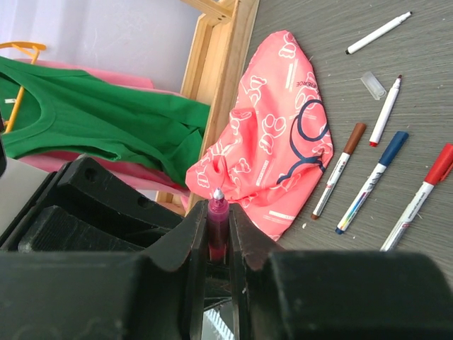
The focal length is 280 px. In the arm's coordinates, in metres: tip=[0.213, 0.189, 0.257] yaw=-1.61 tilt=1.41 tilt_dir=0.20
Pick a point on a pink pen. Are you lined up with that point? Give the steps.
Pink pen: at (217, 205)
Spot straight below the gripper: (424, 245)
Error right in the picture: about 0.024 m, ignoring height (the point only appears left of the landing spot because of the viewpoint)
Error up in the picture: about -0.009 m, ignoring height (the point only appears above the landing spot because of the viewpoint)
Picture right, in the arm's axes = (cos(yaw), sin(yaw)) = (cos(-1.61), sin(-1.61)) = (-0.039, -0.999)
Picture up, in the arm's axes = (-sin(yaw), cos(yaw)) = (0.999, -0.039)
Move = error right * picture right + error up * picture up = 0.024 * (-0.039, -0.999) + (-0.009) * (0.999, -0.039) = (-0.010, -0.024) m
Target = tip + move = (0.213, 0.189) + (-0.010, -0.024) = (0.203, 0.165) m
Length of the move = sqrt((-0.010)^2 + (-0.024)^2) = 0.026 m
Lined up (within 0.02 m)? 0.026 >= 0.02, so no
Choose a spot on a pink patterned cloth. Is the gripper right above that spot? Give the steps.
Pink patterned cloth: at (276, 146)
Spot straight below the gripper: (424, 245)
Error right in the picture: about -0.150 m
Error up in the picture: about 0.167 m
Picture right, in the arm's axes = (cos(yaw), sin(yaw)) = (cos(-1.61), sin(-1.61)) = (-0.039, -0.999)
Picture up, in the arm's axes = (-sin(yaw), cos(yaw)) = (0.999, -0.039)
Move = error right * picture right + error up * picture up = -0.150 * (-0.039, -0.999) + 0.167 * (0.999, -0.039) = (0.173, 0.143) m
Target = tip + move = (0.213, 0.189) + (0.173, 0.143) = (0.386, 0.332) m
Length of the move = sqrt(0.173^2 + 0.143^2) = 0.224 m
Lined up (within 0.02 m)? 0.224 >= 0.02, so no
